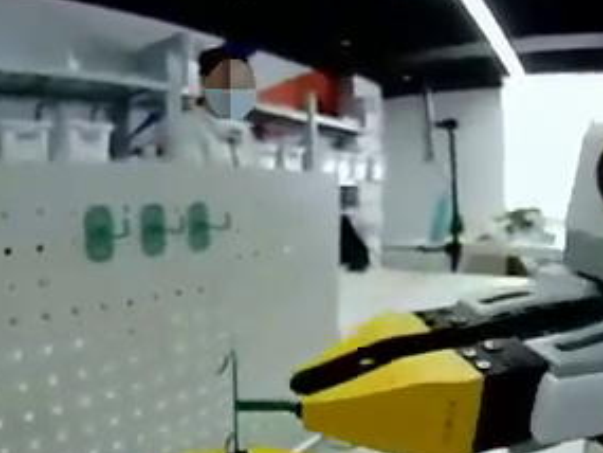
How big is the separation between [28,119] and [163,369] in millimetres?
2670

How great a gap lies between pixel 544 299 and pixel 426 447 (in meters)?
0.082

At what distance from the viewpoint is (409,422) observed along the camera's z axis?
0.109 m

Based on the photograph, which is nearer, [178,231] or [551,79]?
[178,231]

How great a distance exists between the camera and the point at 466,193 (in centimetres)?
526.5

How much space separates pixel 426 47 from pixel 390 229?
218.3 cm

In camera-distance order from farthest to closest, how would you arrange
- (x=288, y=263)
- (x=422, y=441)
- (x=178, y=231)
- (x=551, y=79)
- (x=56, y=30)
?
(x=551, y=79)
(x=56, y=30)
(x=288, y=263)
(x=178, y=231)
(x=422, y=441)

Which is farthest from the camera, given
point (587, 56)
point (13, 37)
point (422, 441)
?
point (587, 56)

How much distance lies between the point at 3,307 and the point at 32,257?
0.044 m

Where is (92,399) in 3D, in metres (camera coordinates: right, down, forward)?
(-0.168, 0.142, 0.320)

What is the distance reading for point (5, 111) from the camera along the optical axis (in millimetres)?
2244

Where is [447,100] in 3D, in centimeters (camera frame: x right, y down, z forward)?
(191.8, -160.2, 544.9)

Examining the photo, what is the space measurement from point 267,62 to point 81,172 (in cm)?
426.1

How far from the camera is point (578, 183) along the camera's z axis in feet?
0.533

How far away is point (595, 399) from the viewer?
100mm

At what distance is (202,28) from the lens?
3.527 meters

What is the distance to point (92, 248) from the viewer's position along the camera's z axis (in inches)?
12.66

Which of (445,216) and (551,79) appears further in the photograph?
(551,79)

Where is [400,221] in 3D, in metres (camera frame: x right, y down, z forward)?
(1.170, -0.065, 5.198)

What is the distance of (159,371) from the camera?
376 mm

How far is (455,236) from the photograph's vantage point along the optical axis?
2381 millimetres

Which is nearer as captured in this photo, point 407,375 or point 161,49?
point 407,375

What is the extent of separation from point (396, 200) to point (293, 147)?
1.911m
